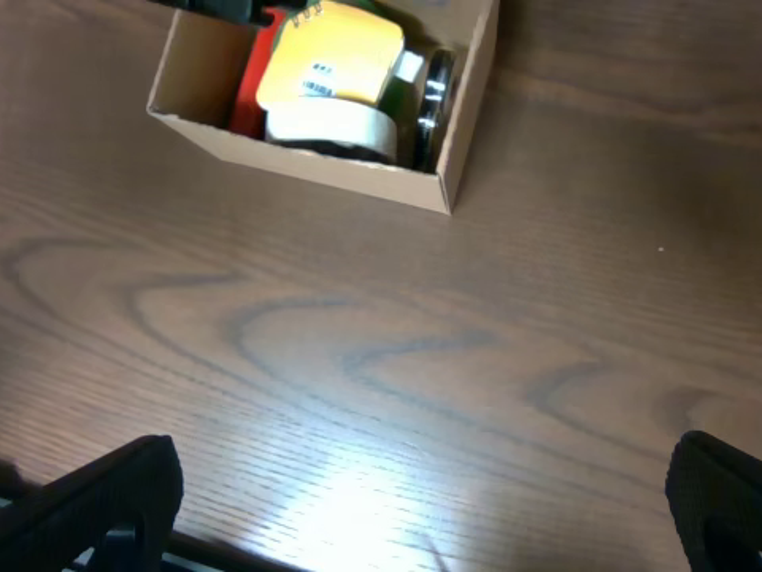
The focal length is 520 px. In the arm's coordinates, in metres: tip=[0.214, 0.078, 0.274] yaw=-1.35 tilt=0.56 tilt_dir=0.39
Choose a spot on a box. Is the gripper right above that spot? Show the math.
Box: pixel (208, 45)
Spot straight below the gripper: (462, 380)
Error right in the picture ≈ -0.169 m
Error up in the picture ≈ 0.224 m
Picture right, in the arm's axes = (cos(yaw), sin(yaw)) = (cos(-1.35), sin(-1.35)) = (0.219, -0.976)
Picture up, in the arm's axes = (-sin(yaw), cos(yaw)) = (0.976, 0.219)
Move = error right × picture right + error up × picture up = -0.169 × (0.219, -0.976) + 0.224 × (0.976, 0.219) = (0.182, 0.214) m
Goal = tip + move = (0.214, 0.078) + (0.182, 0.214) = (0.396, 0.292) m
Distance to move = √(0.182² + 0.214²) = 0.281 m
Lined up (within 0.02 m)? 0.281 ≥ 0.02, so no
